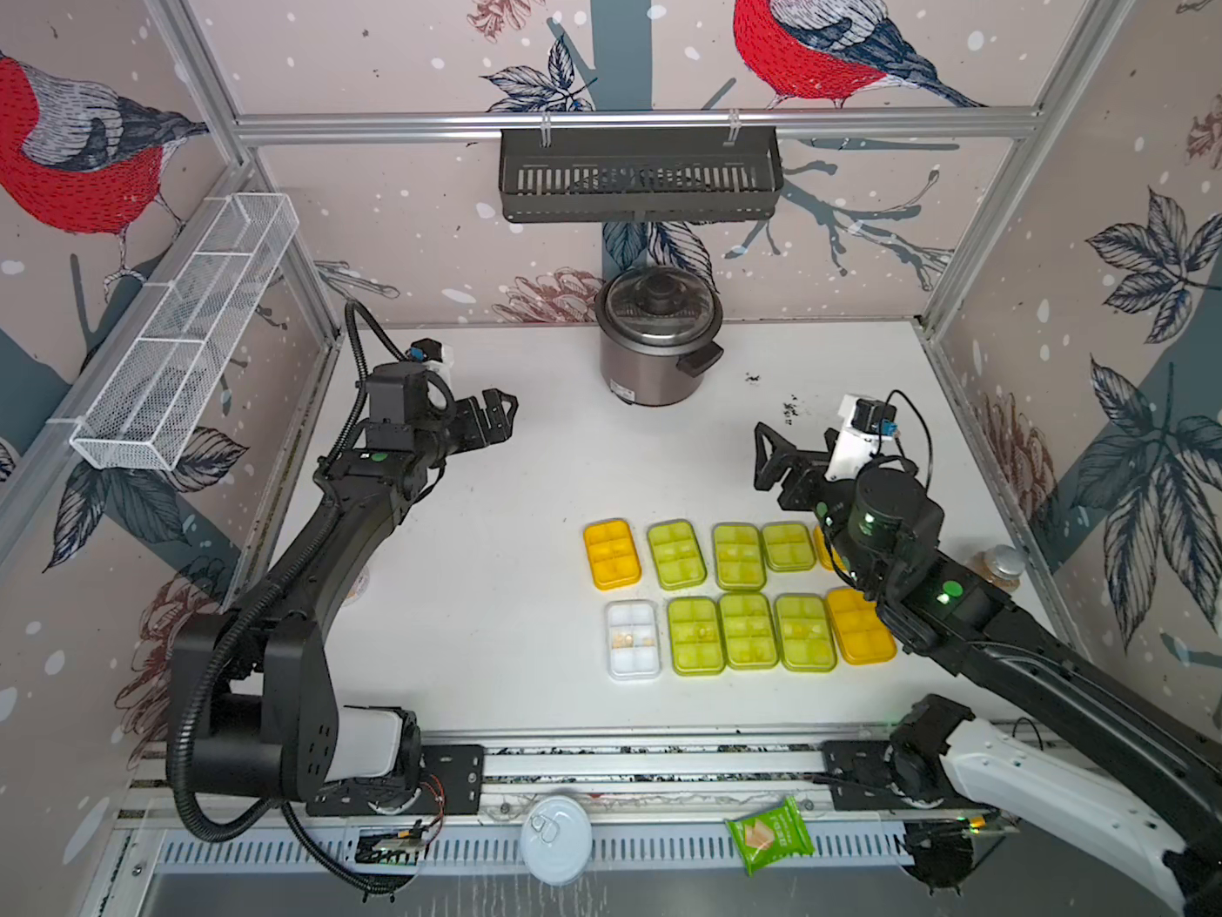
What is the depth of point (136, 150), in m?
0.791
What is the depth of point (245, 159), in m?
0.970
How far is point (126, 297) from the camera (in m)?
0.768
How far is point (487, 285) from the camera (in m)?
1.219
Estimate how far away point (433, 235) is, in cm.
113.3
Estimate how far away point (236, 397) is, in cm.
98.6
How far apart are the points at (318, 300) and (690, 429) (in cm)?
74.7
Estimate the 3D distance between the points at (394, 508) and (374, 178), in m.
0.661
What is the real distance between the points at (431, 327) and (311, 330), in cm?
23.2
